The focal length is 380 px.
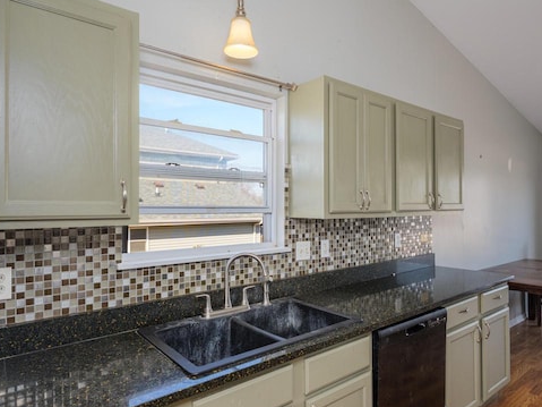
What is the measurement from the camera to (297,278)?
2.20 metres

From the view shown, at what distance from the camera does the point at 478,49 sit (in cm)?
341

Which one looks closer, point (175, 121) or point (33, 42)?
point (33, 42)

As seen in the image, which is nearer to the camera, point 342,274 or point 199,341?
point 199,341

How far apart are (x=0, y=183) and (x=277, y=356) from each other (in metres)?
1.01

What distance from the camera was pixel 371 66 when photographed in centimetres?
271

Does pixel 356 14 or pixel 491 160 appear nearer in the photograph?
pixel 356 14

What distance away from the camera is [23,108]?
1160mm

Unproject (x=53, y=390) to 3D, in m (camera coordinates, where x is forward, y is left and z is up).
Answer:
(1.13, 0.62, -0.54)

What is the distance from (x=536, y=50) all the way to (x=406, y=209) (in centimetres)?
217

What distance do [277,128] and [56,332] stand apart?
145 centimetres

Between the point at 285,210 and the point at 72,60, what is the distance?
1.29m

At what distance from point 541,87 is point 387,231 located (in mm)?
2560

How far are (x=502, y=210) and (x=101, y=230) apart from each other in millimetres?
4043

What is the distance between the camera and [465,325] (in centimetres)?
219

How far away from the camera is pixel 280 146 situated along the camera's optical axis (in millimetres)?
2211

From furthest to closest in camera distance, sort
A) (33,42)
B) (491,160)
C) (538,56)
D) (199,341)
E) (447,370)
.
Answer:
(491,160) → (538,56) → (447,370) → (199,341) → (33,42)

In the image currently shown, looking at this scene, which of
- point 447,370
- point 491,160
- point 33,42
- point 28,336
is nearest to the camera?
point 33,42

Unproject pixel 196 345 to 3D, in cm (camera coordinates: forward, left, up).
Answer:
(169, 32, -62)

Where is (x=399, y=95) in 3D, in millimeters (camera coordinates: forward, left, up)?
(2909, -1000, 831)

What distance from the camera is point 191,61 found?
1.86 metres

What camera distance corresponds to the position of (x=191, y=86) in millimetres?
1923

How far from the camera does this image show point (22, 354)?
140 cm
